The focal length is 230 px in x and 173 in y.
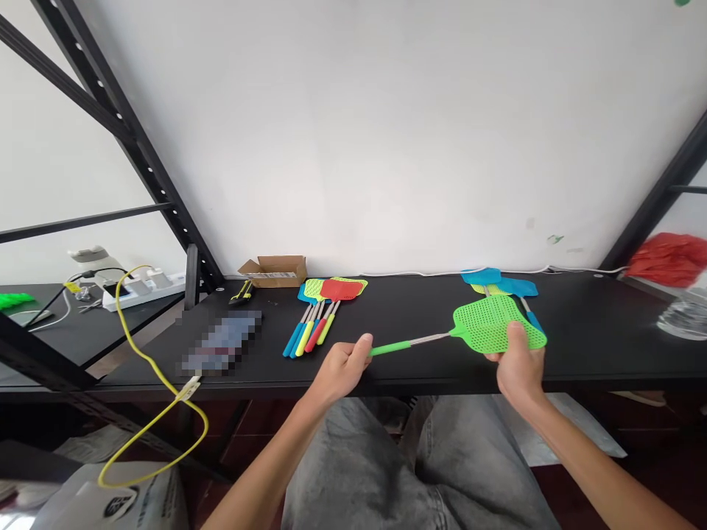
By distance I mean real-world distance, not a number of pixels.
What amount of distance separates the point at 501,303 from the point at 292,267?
1.734 feet

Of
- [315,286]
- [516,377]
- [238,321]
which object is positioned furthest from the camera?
[315,286]

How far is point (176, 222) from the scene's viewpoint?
2.016 ft

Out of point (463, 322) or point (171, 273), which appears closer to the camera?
point (463, 322)

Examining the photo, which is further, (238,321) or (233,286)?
(233,286)

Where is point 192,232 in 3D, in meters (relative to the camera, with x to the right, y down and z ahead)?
(-0.410, -0.110, 0.634)

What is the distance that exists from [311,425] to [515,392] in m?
0.25

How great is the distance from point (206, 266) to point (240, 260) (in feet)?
0.31

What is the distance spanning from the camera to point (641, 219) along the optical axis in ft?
1.76

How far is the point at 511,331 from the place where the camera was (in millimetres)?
306

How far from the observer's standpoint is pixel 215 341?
0.50m

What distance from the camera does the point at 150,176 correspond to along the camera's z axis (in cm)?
54.0

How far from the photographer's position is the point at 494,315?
0.33 meters

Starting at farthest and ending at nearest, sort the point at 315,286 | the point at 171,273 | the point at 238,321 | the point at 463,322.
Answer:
the point at 171,273 > the point at 315,286 > the point at 238,321 > the point at 463,322

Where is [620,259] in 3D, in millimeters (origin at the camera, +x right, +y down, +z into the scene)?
(743, -20, 600)

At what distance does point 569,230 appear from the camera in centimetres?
59.3

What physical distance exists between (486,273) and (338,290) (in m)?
0.41

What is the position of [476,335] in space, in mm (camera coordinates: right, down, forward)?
(178, 134, 324)

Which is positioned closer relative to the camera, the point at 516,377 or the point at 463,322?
the point at 516,377

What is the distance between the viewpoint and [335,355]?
32.5cm

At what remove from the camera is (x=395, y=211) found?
0.59 meters

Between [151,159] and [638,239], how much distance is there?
1.19m

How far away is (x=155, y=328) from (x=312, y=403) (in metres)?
0.46
